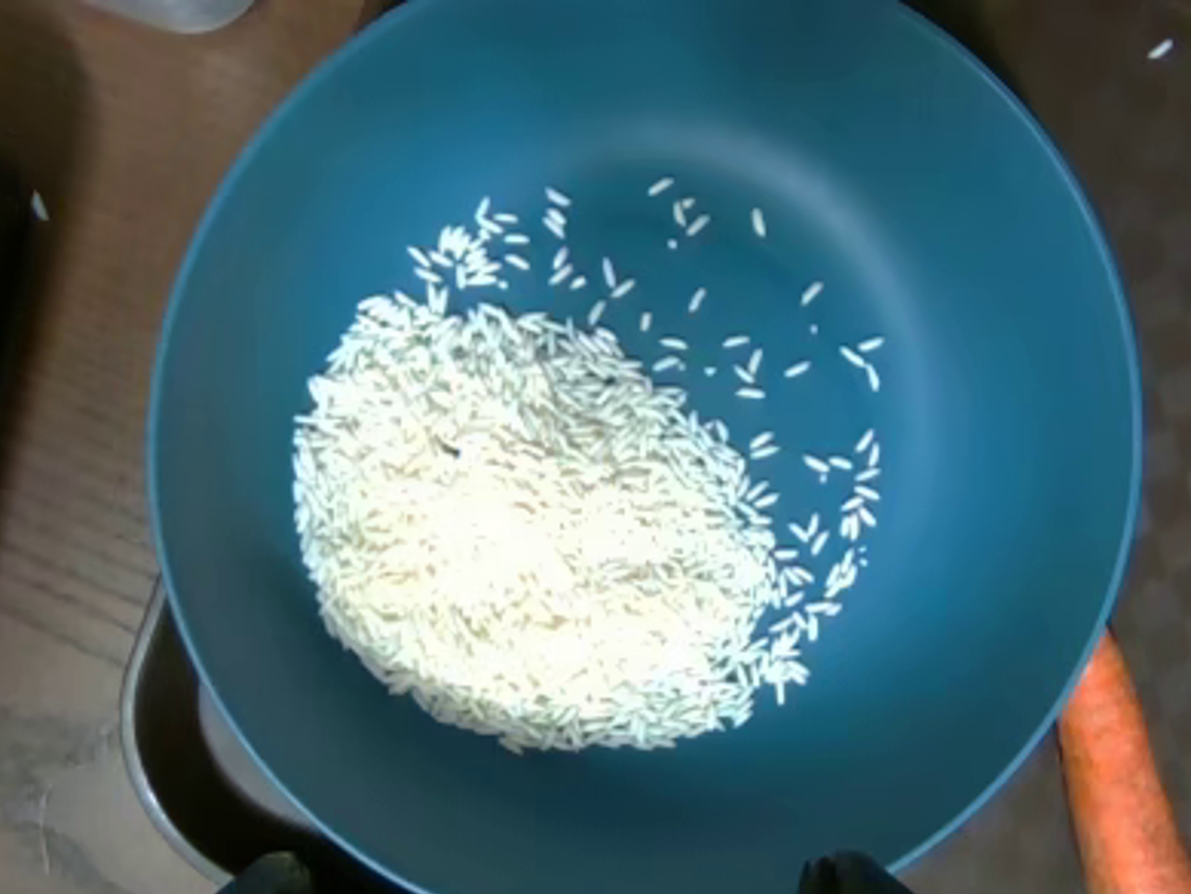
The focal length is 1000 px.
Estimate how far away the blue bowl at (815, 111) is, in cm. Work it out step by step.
Actual span ≈ 19.9 cm
Opposite edges: (151, 471), (1137, 471)
Span in the image = 1137 - 151 = 986 px
Distance = focal length · actual span / span in the image = 1000 · 19.9 / 986 = 20.2 cm
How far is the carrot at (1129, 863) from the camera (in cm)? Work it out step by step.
Actual span ≈ 2.3 cm
Opposite edges: (1089, 877), (1179, 847)
Span in the image = √((1179 - 1089)² + (877 - 847)²) = 95 px
Distance = focal length · actual span / span in the image = 1000 · 2.3 / 95 = 24.2 cm
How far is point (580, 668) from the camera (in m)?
0.244
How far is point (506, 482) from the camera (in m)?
0.234
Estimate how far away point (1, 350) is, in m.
0.233
